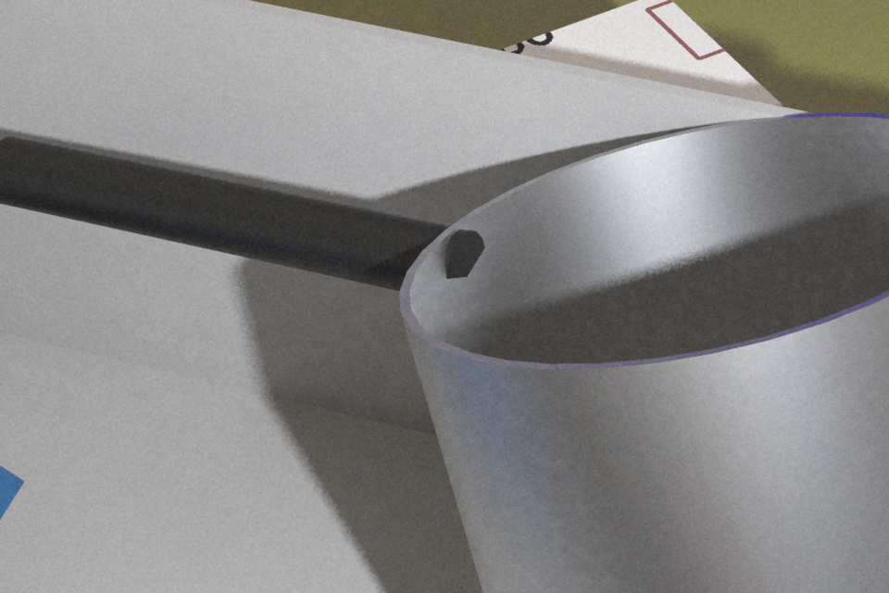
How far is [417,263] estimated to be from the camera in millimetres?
867

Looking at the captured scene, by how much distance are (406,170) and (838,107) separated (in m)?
0.270

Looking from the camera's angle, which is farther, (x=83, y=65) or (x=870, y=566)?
(x=83, y=65)

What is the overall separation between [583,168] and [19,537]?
0.241 meters

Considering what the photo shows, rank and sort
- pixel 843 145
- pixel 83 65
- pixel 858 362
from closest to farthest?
pixel 858 362 < pixel 843 145 < pixel 83 65

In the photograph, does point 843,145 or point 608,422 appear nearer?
point 608,422

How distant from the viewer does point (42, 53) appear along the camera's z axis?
0.994 m

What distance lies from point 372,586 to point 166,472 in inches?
3.51

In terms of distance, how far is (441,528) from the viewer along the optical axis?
101.5cm

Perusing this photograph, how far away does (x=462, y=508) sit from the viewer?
2.770 feet

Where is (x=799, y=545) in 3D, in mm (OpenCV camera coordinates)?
(91, 64, 781)

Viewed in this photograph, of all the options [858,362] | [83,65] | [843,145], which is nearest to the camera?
[858,362]

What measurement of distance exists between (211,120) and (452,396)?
0.692ft

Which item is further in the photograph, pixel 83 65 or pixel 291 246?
pixel 83 65

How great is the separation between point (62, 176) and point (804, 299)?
0.762 ft

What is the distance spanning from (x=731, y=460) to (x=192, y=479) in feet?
1.007

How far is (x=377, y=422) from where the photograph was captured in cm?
105.3

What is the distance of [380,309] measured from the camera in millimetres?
1018

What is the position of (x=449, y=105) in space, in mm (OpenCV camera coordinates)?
(2, -59, 949)

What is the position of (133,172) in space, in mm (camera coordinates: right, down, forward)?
(-96, -38, 940)

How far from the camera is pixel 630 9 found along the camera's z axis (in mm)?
1038

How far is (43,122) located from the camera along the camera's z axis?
1015 mm

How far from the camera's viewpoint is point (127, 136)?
39.59 inches
